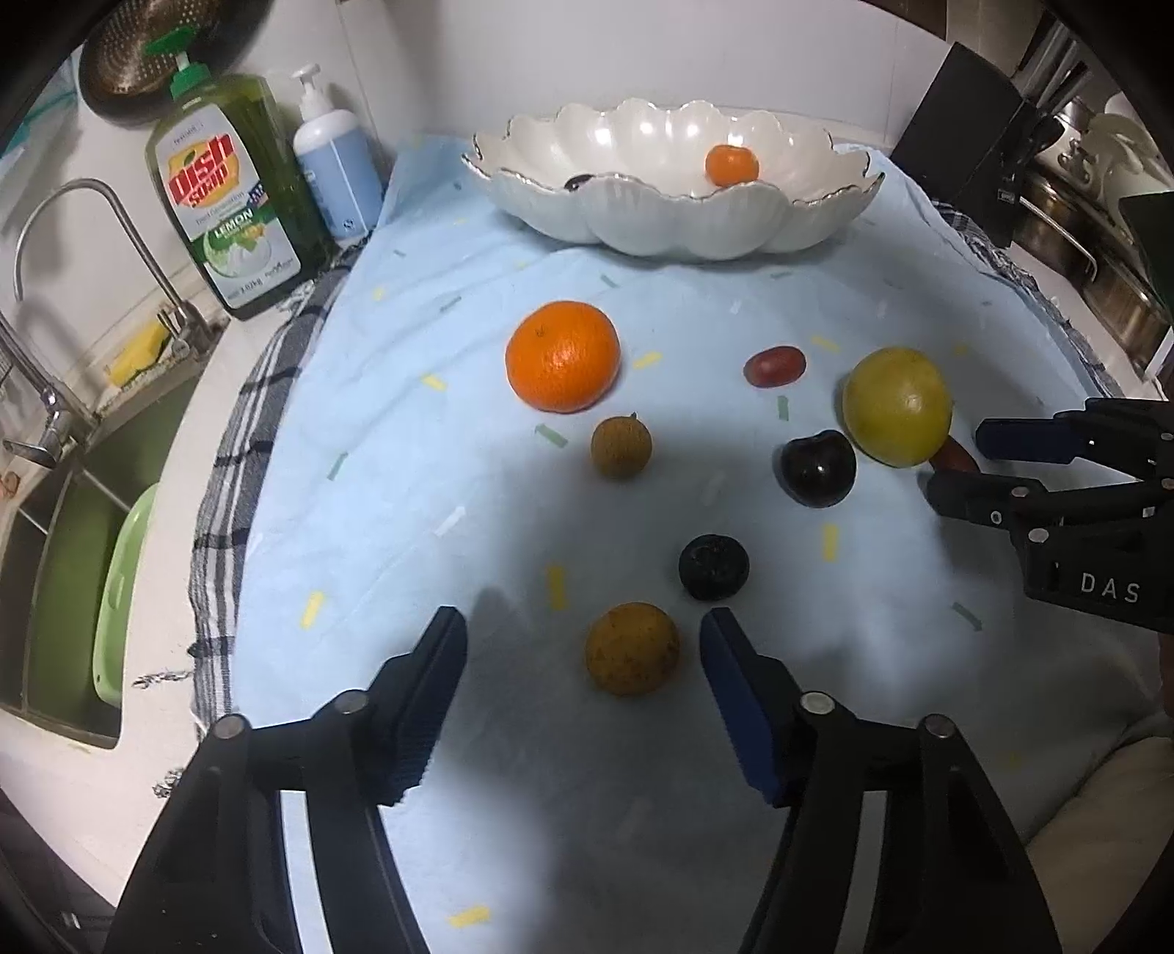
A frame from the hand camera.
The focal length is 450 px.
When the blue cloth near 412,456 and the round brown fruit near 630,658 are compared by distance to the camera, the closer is the round brown fruit.
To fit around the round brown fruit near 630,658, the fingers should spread 26 mm.
